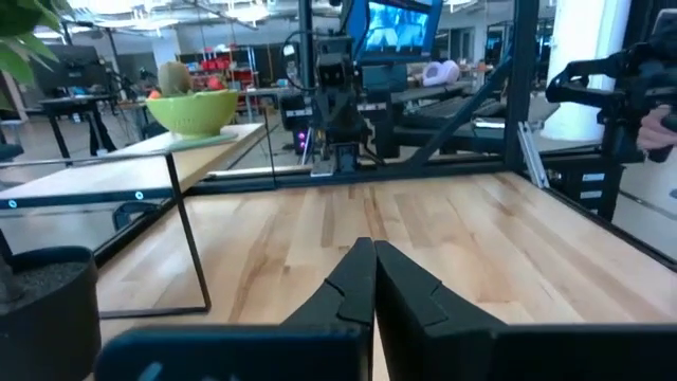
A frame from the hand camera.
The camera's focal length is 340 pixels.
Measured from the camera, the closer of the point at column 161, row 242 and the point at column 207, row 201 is the point at column 161, row 242.
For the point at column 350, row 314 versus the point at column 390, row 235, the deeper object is the point at column 390, row 235.
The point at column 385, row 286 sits 0.083 m from the camera.
